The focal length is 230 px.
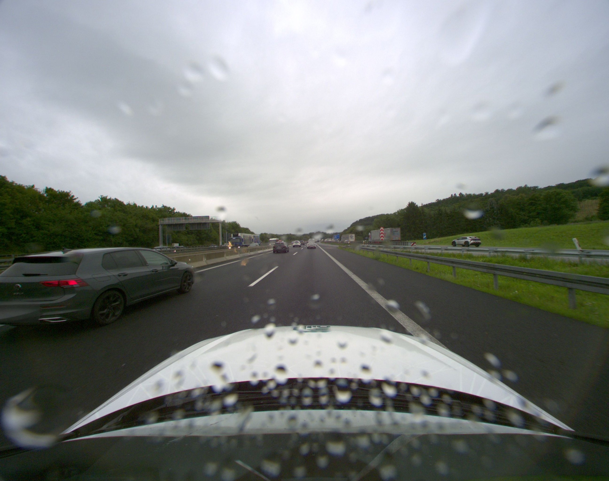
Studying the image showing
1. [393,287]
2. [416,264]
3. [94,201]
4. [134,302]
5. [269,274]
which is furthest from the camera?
[94,201]

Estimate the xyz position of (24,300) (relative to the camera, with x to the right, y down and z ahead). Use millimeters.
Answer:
(-3886, 828, 3114)

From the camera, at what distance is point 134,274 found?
500cm

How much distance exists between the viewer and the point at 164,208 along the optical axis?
244 ft

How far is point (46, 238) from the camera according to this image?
37.3 meters

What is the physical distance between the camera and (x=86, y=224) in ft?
145

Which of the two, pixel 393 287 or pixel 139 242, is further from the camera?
pixel 139 242

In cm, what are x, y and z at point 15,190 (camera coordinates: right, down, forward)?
(-4642, -761, 3612)

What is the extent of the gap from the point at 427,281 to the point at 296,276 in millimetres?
5084

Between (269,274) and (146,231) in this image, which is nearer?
(269,274)

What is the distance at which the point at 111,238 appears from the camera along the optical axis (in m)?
48.5

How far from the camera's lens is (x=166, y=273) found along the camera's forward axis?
19.8 ft

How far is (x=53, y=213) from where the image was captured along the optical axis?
3912 centimetres

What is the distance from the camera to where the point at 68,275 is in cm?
372

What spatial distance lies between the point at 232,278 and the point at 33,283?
6.42 metres

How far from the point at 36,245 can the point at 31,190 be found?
14.0m

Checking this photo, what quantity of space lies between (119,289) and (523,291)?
388 inches

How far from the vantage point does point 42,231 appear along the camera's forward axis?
36.6 metres

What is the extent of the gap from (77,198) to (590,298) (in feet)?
230

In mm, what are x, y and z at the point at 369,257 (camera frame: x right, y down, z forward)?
(5385, 1572, 20053)

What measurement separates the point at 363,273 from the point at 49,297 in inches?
369

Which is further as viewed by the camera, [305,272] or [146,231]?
[146,231]

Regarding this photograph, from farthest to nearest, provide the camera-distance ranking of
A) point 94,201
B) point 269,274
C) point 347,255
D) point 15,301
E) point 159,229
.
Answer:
1. point 159,229
2. point 94,201
3. point 347,255
4. point 269,274
5. point 15,301
